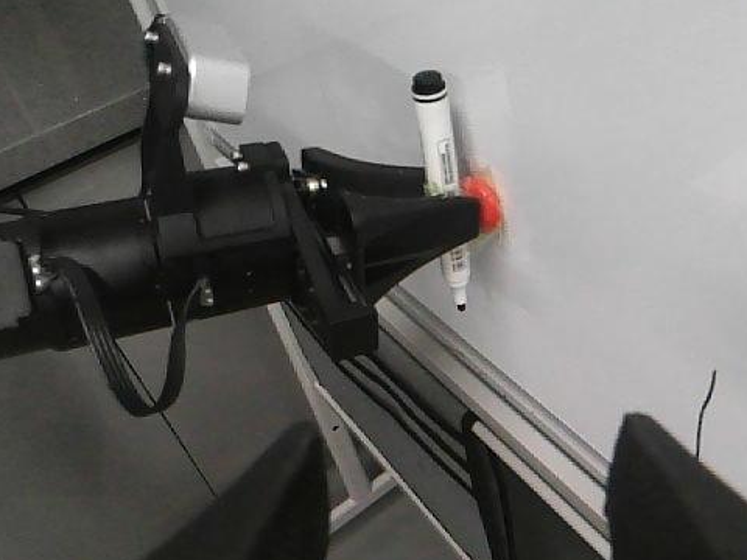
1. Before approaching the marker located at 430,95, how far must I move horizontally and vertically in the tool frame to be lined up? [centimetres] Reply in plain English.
In the end effector's frame, pointing the fingers straight at the marker located at 430,95 calls for a shift of 1.6 cm to the left and 2.5 cm up.
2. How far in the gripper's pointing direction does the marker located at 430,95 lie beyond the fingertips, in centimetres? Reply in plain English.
To be level with the marker located at 430,95, the gripper must still advance 23.2 cm.
